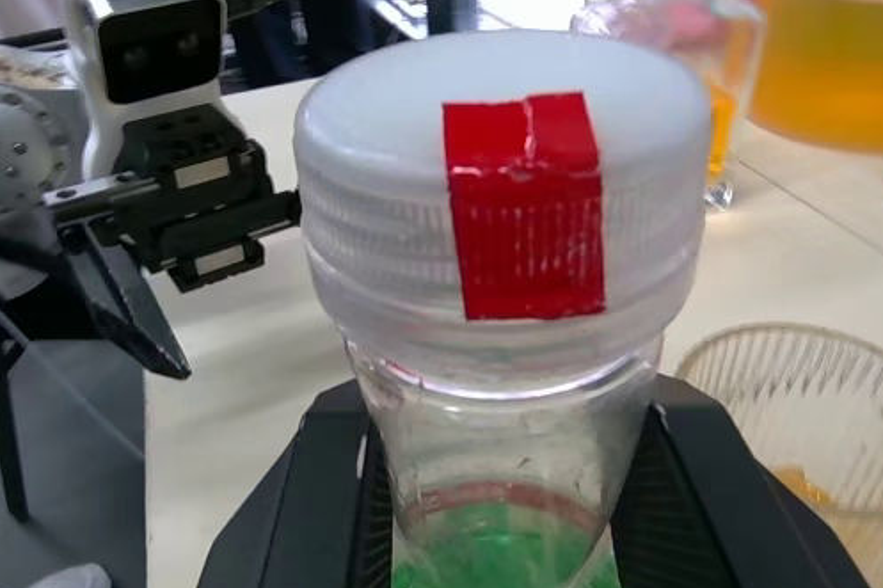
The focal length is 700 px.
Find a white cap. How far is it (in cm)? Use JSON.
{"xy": [377, 180], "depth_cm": 5.7}
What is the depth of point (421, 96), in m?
0.06
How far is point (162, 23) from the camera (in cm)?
21.2
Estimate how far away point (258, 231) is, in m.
0.27
